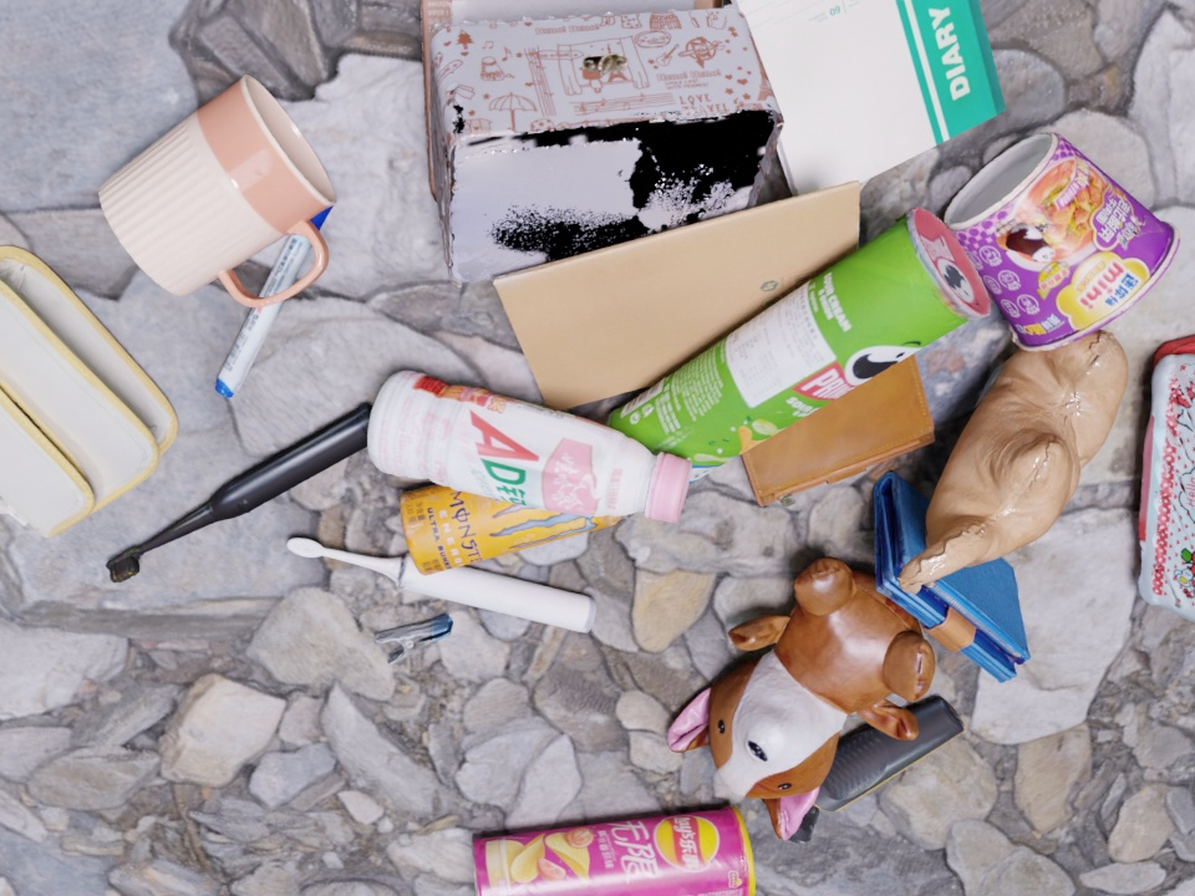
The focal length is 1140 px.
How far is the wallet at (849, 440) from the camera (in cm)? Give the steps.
Edge pixels: (750, 484), (926, 397)
True size parallel to the image plane ≈ 13.3 cm
Apparent size = sqrt((926 - 750)^2 + (484 - 397)^2) = 196 px
Depth = focal length * true size / apparent size = 1140 * 13.3 / 196 = 77.4 cm
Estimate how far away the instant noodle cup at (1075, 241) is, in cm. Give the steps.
Edge pixels: (1008, 147), (1120, 316)
True size parallel to the image plane ≈ 12.5 cm
Apparent size = sqrt((1120 - 1008)^2 + (316 - 147)^2) = 203 px
Depth = focal length * true size / apparent size = 1140 * 12.5 / 203 = 70.2 cm
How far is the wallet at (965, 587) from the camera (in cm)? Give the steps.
Edge pixels: (873, 524), (1028, 649)
True size parallel to the image plane ≈ 13.9 cm
Apparent size = sqrt((1028 - 873)^2 + (649 - 524)^2) = 199 px
Depth = focal length * true size / apparent size = 1140 * 13.9 / 199 = 79.6 cm
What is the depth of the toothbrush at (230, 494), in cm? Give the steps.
Edge pixels: (109, 569), (368, 423)
True size parallel to the image plane ≈ 19.7 cm
Apparent size = sqrt((368 - 109)^2 + (569 - 423)^2) = 297 px
Depth = focal length * true size / apparent size = 1140 * 19.7 / 297 = 75.6 cm
